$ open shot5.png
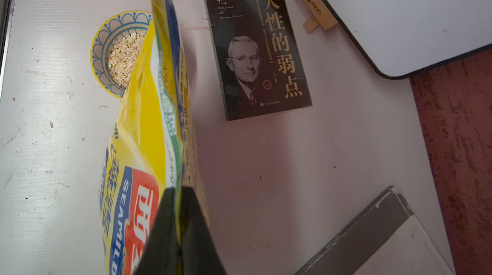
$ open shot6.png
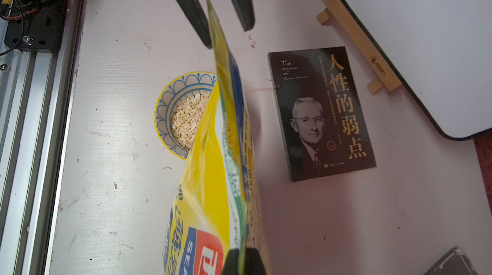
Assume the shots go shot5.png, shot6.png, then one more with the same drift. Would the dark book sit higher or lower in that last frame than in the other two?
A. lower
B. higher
A

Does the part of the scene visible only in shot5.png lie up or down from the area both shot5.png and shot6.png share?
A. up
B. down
B

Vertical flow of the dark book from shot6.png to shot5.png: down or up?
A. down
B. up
B

